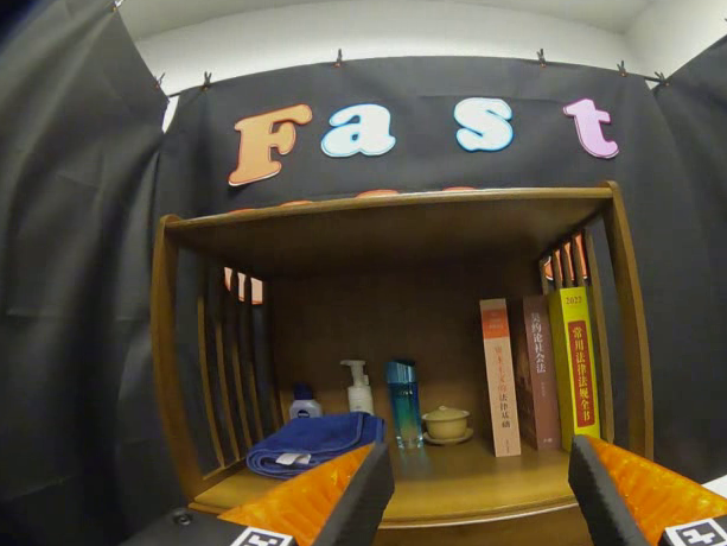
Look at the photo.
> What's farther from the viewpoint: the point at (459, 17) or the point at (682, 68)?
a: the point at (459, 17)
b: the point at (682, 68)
a
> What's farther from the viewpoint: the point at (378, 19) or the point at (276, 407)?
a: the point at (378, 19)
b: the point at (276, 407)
a
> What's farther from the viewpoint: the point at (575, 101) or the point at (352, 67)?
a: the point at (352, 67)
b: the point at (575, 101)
a
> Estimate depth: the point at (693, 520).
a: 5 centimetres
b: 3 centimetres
a
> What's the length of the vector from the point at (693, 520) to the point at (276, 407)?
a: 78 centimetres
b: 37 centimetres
a
